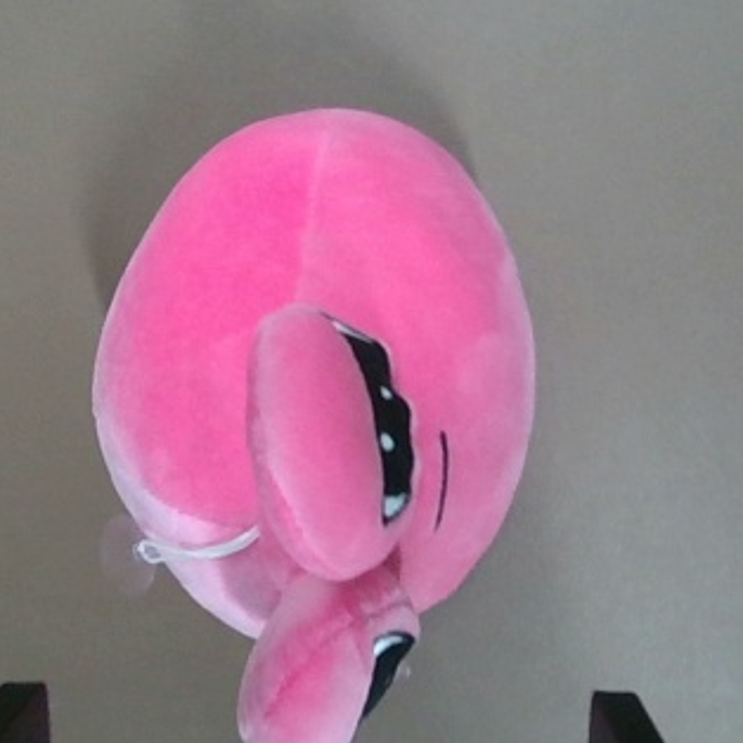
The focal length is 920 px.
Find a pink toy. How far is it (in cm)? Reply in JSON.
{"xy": [325, 365], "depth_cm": 21.2}
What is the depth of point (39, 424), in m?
0.415
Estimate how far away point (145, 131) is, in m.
0.373
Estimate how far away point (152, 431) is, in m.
0.271
